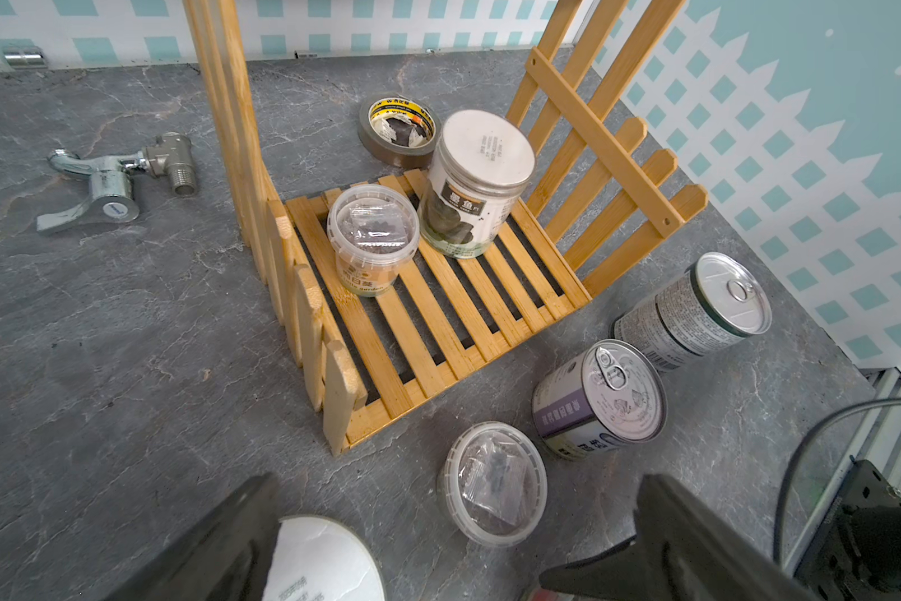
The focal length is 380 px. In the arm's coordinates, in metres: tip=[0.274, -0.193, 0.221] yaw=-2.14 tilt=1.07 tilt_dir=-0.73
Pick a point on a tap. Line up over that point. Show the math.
Tap: pixel (108, 188)
Spot straight below the gripper: (370, 530)
Error right in the picture ≈ -0.229 m
Error up in the picture ≈ 0.210 m
Picture right, in the arm's axes = (cos(yaw), sin(yaw)) = (cos(-2.14), sin(-2.14)) = (-0.539, -0.842)
Picture up, in the arm's axes = (-sin(yaw), cos(yaw)) = (0.842, -0.539)
Move = error right · picture right + error up · picture up = -0.229 · (-0.539, -0.842) + 0.210 · (0.842, -0.539) = (0.300, 0.080) m
New position = tip + move = (0.274, -0.193) + (0.300, 0.080) = (0.574, -0.113) m
Distance to move = √(0.300² + 0.080²) = 0.310 m
Lined up before moving (within 0.02 m)? 0.310 ≥ 0.02, so no
